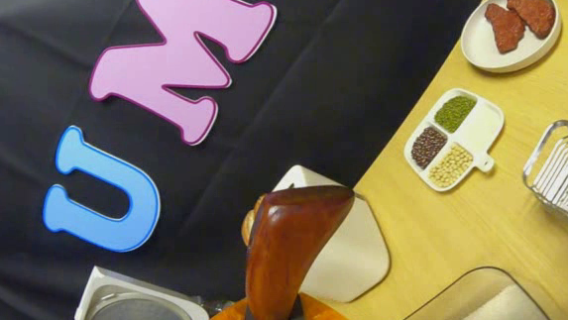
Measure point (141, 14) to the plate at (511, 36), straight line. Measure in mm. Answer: About 711 millimetres.
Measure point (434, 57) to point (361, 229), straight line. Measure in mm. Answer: About 498 millimetres.
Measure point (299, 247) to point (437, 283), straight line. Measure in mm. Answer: About 359 millimetres.
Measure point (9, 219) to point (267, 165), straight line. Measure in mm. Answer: About 765 millimetres.
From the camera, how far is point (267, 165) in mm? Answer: About 718 millimetres.
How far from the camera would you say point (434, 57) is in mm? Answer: About 659 millimetres.
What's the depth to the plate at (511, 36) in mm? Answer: About 372 millimetres.
